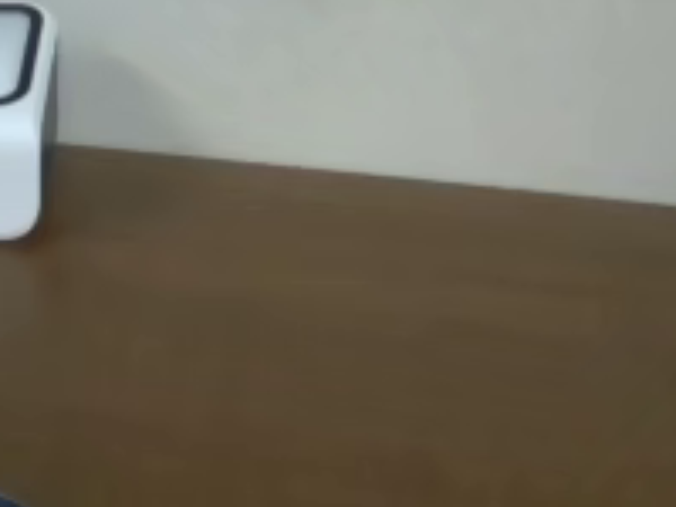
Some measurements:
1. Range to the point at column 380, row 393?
448 mm
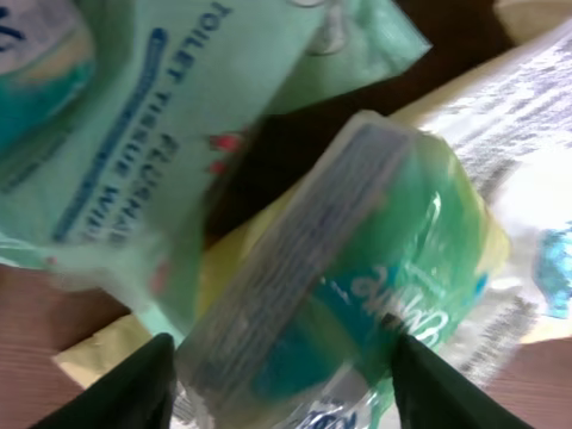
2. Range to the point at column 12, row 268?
126 mm
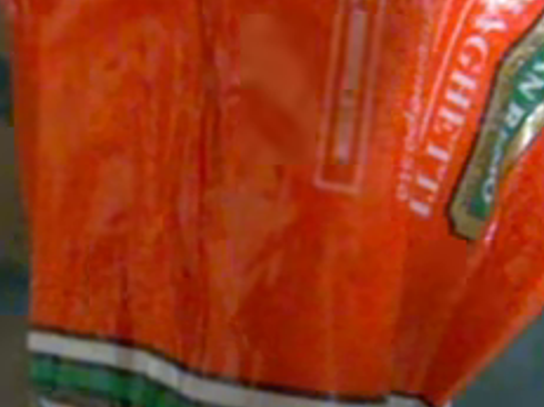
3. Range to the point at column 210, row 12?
65 mm
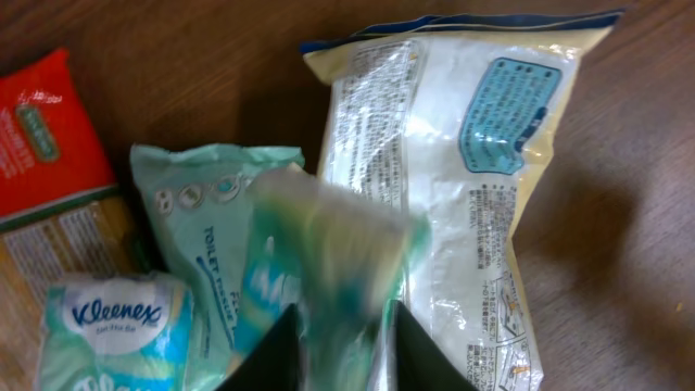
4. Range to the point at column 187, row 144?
183 mm
